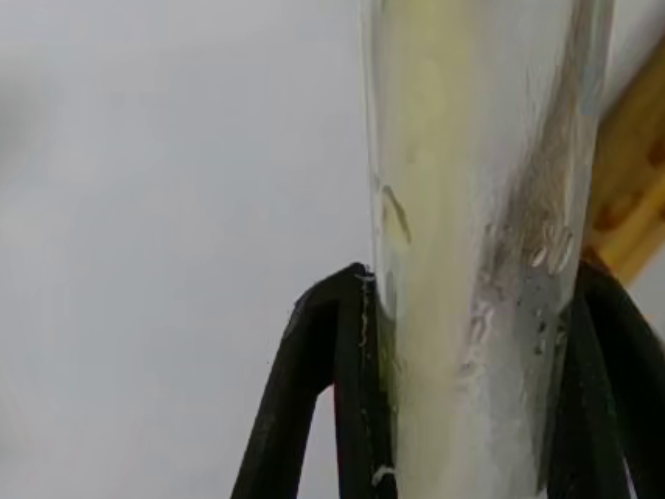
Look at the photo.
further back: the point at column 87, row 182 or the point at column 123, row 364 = the point at column 123, row 364
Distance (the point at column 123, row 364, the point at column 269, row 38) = 10.6 centimeters
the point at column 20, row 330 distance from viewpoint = 24.4 centimeters
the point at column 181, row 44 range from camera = 20.3 centimeters
